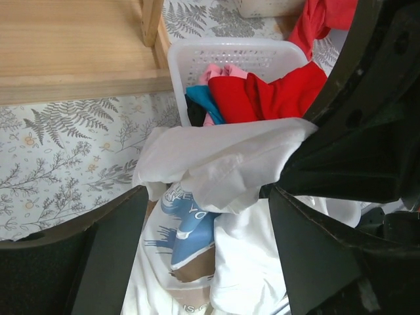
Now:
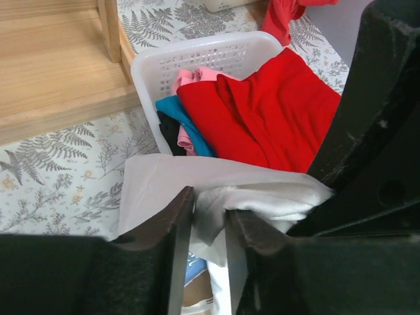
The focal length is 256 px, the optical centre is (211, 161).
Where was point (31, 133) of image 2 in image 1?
[58, 97]
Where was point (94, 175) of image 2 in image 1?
[111, 148]
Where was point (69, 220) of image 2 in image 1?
[82, 186]
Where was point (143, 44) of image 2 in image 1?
[176, 35]
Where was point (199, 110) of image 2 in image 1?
[227, 102]
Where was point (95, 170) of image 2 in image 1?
[113, 143]
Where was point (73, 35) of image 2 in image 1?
[112, 14]
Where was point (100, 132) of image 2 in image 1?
[123, 108]
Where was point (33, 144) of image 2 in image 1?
[58, 108]
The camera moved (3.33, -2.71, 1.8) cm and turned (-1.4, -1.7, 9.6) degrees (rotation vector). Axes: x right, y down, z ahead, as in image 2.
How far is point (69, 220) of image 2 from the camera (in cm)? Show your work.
In image 1: (82, 186)
Lens distortion: small
Corrected for the turn = (82, 186) rotated by (1.4, 1.7, -9.6) degrees = (97, 200)
Parallax in x = 97 - 69 = 28 px
Pixels from centre = 97 - 211 = -114 px
Depth = (focal length * move right - pixels from centre * move ahead) / parallax = (256 * 3.33 - (-114) * 1.8) / 28 = (852.48 - (-205.2)) / 28 = 1057.68 / 28 = 37.8 cm
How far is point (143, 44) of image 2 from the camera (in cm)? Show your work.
In image 1: (176, 35)
Lens distortion: small
Corrected for the turn = (176, 35) rotated by (1.4, 1.7, -9.6) degrees = (162, 35)
Parallax in x = 162 - 143 = 19 px
Pixels from centre = 162 - 211 = -49 px
Depth = (focal length * move right - pixels from centre * move ahead) / parallax = (256 * 3.33 - (-49) * 1.8) / 19 = (852.48 - (-88.2)) / 19 = 940.68 / 19 = 49.5 cm
